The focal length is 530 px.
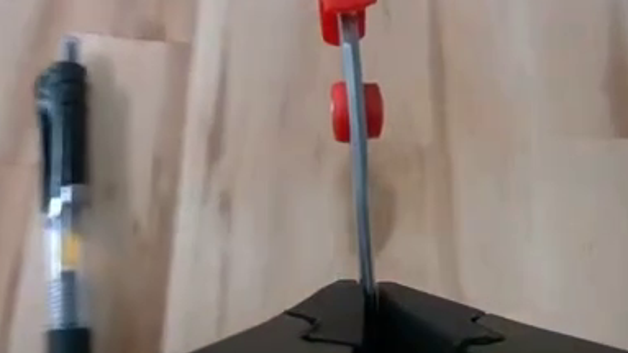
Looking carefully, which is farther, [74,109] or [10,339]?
[74,109]

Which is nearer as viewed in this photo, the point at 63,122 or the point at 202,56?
the point at 63,122

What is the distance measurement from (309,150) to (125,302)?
0.265 ft

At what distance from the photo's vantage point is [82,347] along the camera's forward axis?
0.154 m

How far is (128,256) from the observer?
172 mm

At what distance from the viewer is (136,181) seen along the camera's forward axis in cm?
18.1

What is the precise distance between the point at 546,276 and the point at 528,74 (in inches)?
3.27

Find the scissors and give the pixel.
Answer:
(356,165)

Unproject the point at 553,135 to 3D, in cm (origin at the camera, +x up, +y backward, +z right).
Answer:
(1.6, -21.1, 9.5)

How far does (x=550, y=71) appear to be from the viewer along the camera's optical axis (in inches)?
8.69

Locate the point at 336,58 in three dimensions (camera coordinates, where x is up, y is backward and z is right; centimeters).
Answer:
(4.5, -20.8, 0.9)

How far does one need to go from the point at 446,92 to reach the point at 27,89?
0.152 m

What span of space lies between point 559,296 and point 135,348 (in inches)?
5.84

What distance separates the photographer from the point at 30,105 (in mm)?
184

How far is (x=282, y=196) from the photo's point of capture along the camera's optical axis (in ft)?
0.612

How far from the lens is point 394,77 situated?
20.9 cm

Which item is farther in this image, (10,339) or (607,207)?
(607,207)

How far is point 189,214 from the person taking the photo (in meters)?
0.180
